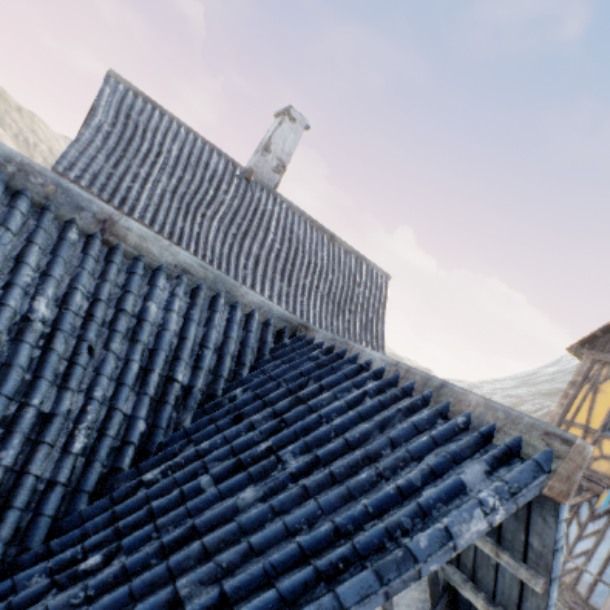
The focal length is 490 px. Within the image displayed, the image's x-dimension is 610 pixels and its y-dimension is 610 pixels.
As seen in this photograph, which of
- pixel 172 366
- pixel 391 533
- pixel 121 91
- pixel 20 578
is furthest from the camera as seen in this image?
pixel 121 91

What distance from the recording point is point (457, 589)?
3.15m

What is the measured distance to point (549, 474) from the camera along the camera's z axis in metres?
2.27

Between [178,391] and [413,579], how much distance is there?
2.46m

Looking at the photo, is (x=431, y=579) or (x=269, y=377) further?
(x=269, y=377)

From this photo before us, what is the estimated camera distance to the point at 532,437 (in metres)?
2.46

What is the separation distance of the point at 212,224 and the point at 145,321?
9.41 meters

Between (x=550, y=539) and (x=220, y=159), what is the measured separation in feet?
44.1

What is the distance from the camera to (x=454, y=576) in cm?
316

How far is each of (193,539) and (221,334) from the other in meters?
2.13

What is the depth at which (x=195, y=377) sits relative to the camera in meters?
4.01

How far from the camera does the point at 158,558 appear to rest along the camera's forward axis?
2.47m

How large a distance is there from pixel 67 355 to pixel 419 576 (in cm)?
274

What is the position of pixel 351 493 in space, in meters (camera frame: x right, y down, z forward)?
(0.24, 1.00, 2.50)

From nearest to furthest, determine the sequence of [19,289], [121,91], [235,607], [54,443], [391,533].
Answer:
[235,607] < [391,533] < [54,443] < [19,289] < [121,91]

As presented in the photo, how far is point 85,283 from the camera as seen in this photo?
380 cm

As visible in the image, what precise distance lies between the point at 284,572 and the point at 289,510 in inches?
16.4

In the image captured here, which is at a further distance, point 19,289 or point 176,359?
point 176,359

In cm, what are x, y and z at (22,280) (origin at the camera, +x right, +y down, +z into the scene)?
(-195, -15, 348)

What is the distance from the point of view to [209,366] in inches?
164

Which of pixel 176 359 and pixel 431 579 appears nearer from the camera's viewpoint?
pixel 431 579

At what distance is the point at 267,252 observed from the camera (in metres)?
14.1

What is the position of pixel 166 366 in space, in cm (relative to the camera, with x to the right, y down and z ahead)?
(-111, 51, 392)
